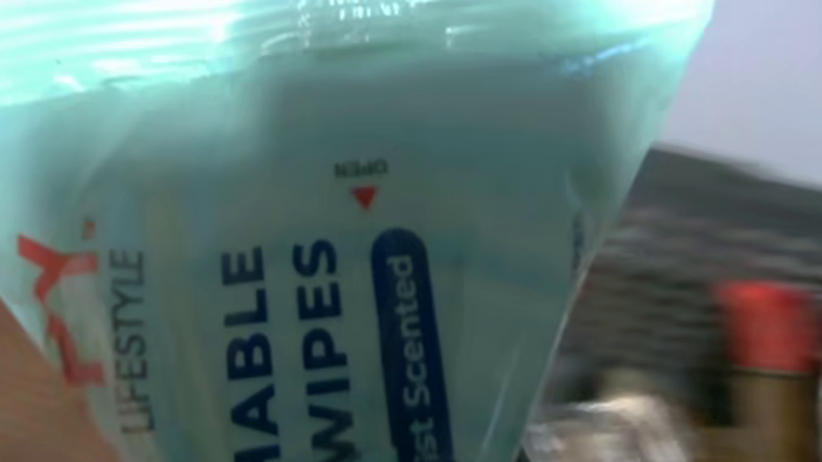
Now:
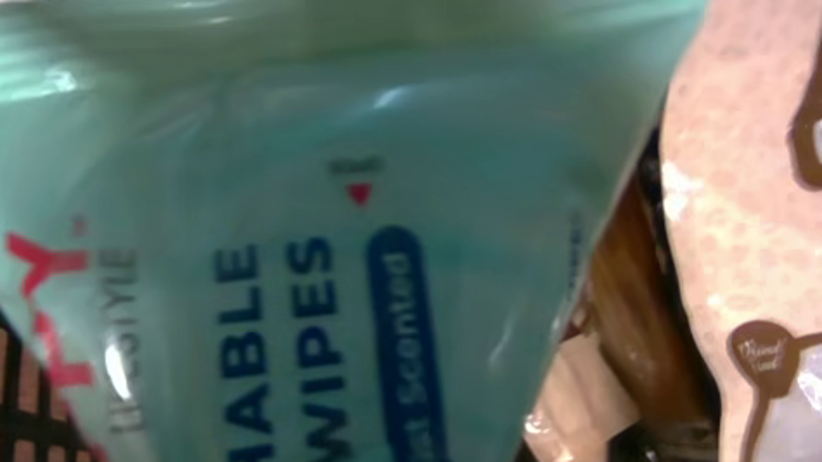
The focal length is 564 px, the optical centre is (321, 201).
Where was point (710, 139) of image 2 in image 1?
out of view
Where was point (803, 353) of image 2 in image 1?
out of view
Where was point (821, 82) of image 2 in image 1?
out of view
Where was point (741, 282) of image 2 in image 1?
out of view
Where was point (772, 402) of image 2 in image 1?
out of view
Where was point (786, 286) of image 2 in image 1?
out of view
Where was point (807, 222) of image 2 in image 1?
out of view
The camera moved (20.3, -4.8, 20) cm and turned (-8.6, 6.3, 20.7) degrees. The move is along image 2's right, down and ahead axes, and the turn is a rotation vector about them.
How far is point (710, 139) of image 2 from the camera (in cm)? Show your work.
In image 1: out of view, so can't triangulate
Depth ~ 17.4 cm
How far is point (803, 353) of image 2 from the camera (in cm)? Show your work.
In image 1: out of view, so can't triangulate
Depth ~ 17.4 cm
